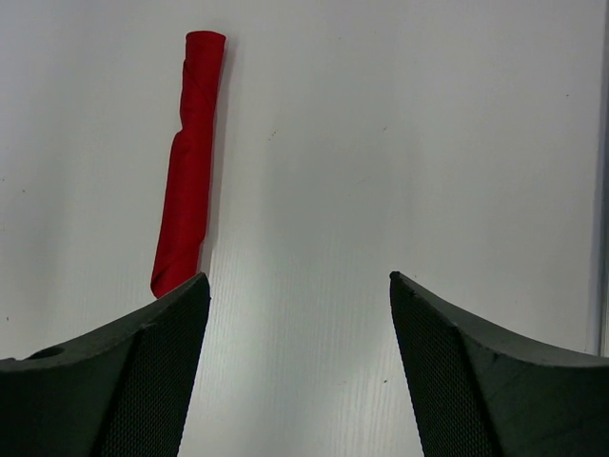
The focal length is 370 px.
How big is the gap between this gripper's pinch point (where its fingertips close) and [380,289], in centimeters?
20.3

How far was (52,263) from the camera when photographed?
38.7cm

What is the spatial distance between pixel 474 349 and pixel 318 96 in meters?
0.316

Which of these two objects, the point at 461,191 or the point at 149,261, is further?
the point at 149,261

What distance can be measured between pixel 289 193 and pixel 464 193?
158 mm

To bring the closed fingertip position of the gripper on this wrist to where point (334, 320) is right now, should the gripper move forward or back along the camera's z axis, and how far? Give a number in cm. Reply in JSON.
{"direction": "forward", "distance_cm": 19.1}

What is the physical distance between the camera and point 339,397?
335 millimetres

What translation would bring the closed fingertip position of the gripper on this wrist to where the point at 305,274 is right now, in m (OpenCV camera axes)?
(0.005, 0.021, 0.198)

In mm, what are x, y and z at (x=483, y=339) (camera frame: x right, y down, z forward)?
(41, 25, 84)

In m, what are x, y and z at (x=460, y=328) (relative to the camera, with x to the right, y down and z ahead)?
(0.039, 0.024, 0.091)

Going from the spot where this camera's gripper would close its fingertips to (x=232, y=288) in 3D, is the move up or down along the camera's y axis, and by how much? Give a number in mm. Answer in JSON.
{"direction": "down", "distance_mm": 36}

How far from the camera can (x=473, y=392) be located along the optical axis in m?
0.079

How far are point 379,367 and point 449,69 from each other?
0.277 meters

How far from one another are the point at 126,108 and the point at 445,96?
0.319 m

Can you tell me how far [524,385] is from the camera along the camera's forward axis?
6.0 centimetres

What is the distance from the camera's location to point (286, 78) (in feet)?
1.184

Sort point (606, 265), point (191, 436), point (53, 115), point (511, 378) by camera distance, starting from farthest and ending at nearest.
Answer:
point (53, 115) > point (191, 436) > point (606, 265) > point (511, 378)

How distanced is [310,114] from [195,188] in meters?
0.128

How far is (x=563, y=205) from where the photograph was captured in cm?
31.7

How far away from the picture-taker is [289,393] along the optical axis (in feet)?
1.123

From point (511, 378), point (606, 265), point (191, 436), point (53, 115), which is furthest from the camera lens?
point (53, 115)

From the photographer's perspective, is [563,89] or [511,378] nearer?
[511,378]

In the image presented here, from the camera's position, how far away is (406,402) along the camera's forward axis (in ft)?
1.070

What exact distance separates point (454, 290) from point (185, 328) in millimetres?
269

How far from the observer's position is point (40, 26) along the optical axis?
40.7cm

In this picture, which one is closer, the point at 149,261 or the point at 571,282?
the point at 571,282

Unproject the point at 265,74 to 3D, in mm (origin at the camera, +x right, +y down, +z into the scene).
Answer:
(-36, -152, 364)
